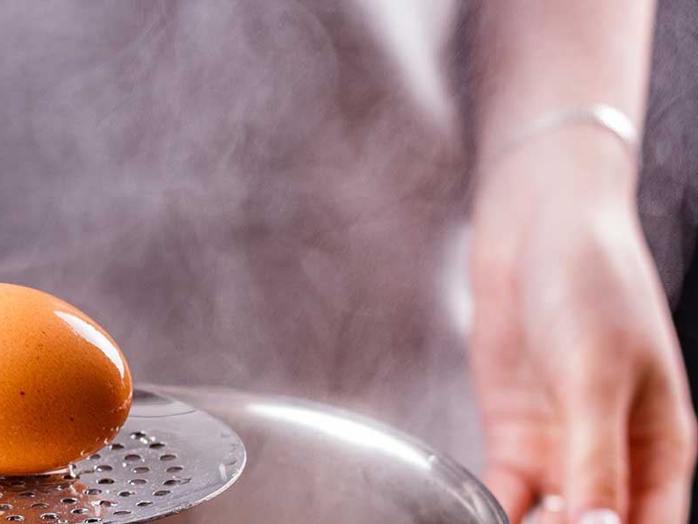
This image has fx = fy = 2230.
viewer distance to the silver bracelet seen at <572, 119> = 75.2 cm
